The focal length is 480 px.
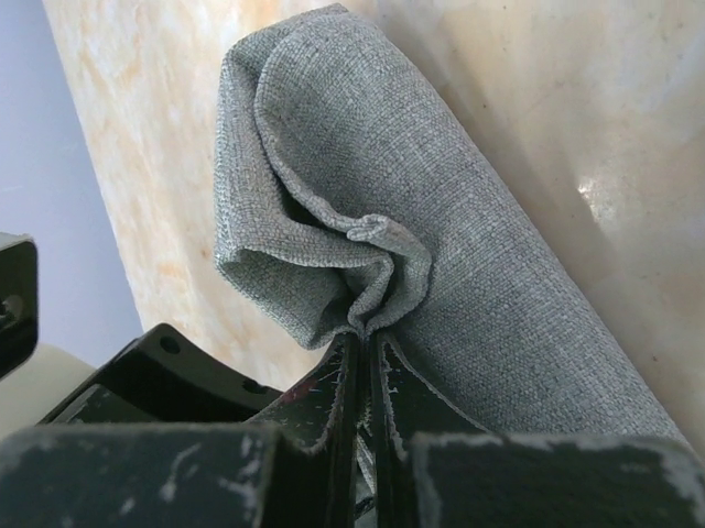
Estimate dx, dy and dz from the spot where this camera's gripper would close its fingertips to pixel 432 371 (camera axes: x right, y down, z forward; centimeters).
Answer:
(1.8, 0.9, -1.4)

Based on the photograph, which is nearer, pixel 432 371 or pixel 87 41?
pixel 432 371

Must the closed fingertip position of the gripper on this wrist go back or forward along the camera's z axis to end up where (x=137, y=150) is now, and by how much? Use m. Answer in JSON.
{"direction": "forward", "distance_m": 0.213}

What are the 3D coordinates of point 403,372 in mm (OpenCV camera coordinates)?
(11, 23, 101)

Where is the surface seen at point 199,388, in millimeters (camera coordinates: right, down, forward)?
(-50, 42, 160)

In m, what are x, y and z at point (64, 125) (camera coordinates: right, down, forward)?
(-0.299, -0.144, 0.510)

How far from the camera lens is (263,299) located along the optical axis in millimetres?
132

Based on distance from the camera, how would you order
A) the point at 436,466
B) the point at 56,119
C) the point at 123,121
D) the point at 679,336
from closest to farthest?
the point at 436,466
the point at 679,336
the point at 123,121
the point at 56,119

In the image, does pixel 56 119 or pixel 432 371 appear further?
pixel 56 119

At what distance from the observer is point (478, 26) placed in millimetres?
117

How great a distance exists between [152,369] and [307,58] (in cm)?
10.8

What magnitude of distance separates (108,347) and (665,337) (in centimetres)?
56.8

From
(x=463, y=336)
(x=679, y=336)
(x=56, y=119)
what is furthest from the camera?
(x=56, y=119)

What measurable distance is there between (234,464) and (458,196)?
3.84 inches

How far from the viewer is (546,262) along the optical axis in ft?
0.366

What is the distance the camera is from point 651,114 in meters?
0.092

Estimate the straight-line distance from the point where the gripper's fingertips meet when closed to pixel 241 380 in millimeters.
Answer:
57

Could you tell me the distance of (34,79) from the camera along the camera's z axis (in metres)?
0.495

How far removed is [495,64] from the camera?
11.6 centimetres

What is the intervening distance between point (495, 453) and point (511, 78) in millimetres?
105

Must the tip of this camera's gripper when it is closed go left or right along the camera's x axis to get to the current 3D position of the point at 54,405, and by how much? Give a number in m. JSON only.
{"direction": "left", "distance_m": 0.098}

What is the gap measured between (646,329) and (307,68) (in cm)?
10.5

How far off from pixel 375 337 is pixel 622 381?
0.199 ft

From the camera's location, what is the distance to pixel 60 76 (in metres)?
0.504

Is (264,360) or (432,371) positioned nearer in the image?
(432,371)

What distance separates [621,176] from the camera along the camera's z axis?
10.0 cm

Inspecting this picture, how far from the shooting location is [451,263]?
122mm
